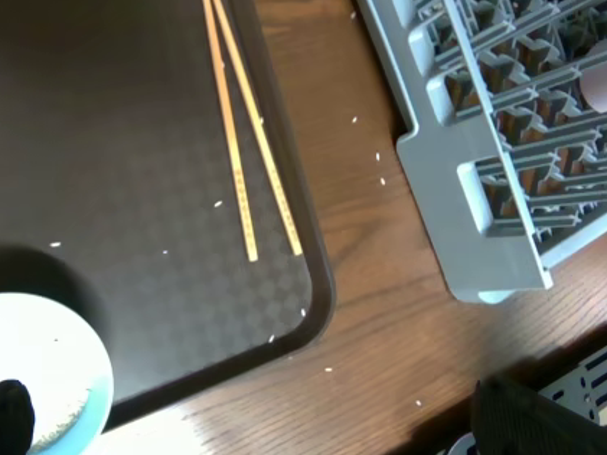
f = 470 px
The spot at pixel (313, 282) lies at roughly 39 cm from the camera.
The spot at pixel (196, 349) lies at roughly 35 cm from the camera.
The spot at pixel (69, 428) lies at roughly 29 cm from the camera.
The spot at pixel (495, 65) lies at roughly 47 cm from the camera.
